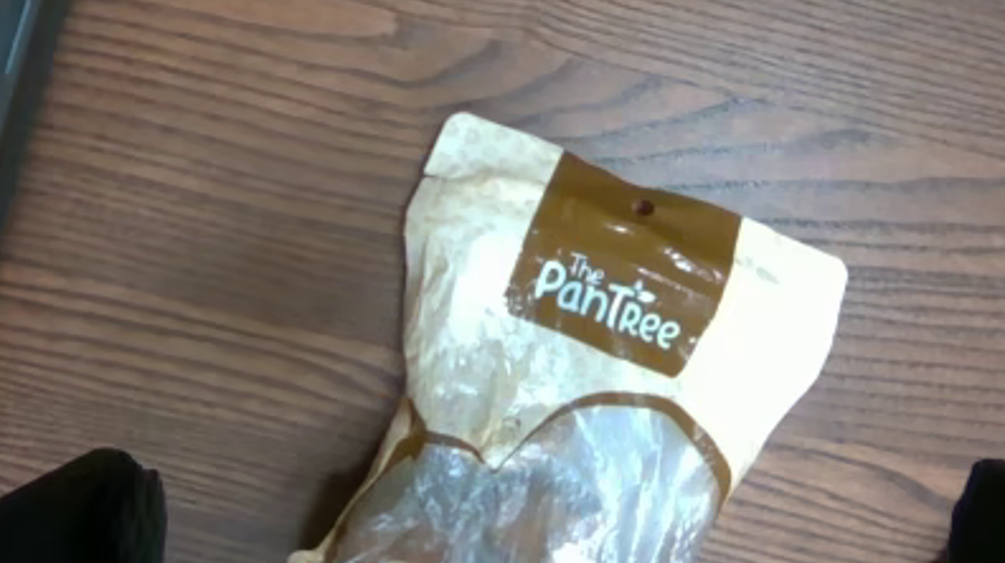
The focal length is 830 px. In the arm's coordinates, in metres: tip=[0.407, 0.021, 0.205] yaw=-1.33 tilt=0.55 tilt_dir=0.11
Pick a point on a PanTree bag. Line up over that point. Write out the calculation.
PanTree bag: at (623, 315)
Where the gripper would land: (496, 358)
Offset right in the picture: about 0.042 m
Offset up in the picture: about 0.014 m
Picture right, in the arm's axes = (cos(yaw), sin(yaw)) = (cos(-1.33), sin(-1.33)) = (0.238, -0.971)
Picture up, in the arm's axes = (-sin(yaw), cos(yaw)) = (0.971, 0.238)
Move = offset right * picture right + offset up * picture up = 0.042 * (0.238, -0.971) + 0.014 * (0.971, 0.238) = (0.024, -0.037) m
New position = tip + move = (0.407, 0.021) + (0.024, -0.037) = (0.431, -0.016) m
Length of the move = sqrt(0.024^2 + (-0.037)^2) = 0.044 m
Lined up to begin with (within 0.02 m)? 0.044 >= 0.02, so no
